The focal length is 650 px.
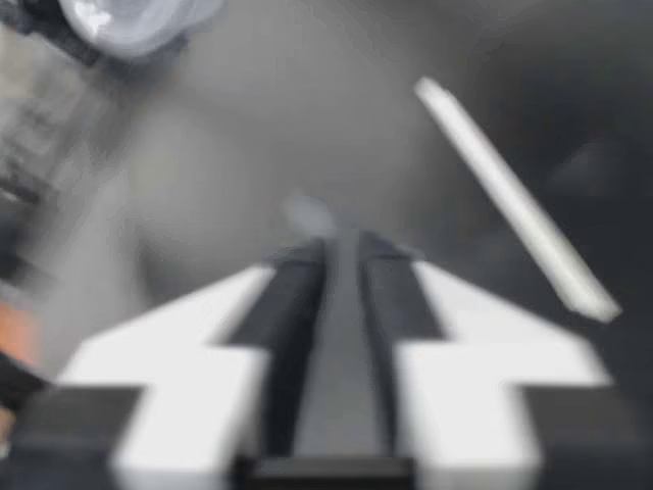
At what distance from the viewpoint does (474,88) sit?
0.308 meters

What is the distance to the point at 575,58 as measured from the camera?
27.0 cm

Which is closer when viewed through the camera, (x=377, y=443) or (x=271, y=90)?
(x=377, y=443)

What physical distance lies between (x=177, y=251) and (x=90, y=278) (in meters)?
0.155

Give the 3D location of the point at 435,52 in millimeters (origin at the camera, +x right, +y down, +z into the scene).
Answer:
(58, -104, 335)

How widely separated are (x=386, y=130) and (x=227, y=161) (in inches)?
6.17

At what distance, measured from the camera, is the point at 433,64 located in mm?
334

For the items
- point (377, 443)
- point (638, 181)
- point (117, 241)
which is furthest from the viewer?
point (117, 241)

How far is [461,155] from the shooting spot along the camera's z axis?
30.2cm

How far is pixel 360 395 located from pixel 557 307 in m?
0.106

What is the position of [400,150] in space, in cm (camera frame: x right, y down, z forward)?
(4.0, -5.3, 33.4)

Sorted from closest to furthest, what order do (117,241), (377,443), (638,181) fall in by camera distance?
(638,181)
(377,443)
(117,241)

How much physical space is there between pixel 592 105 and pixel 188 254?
30.2 cm

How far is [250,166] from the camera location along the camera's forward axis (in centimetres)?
44.0

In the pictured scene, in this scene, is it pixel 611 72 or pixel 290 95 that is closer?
pixel 611 72

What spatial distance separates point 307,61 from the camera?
42.1 cm

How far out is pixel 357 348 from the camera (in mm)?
317

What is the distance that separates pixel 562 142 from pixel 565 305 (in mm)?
68

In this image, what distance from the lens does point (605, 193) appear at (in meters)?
0.242

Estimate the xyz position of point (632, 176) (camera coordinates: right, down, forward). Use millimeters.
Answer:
(113, -29, 237)

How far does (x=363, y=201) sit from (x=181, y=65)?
11.98 inches

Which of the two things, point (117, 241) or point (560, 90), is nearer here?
point (560, 90)

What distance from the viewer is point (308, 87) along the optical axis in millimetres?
412
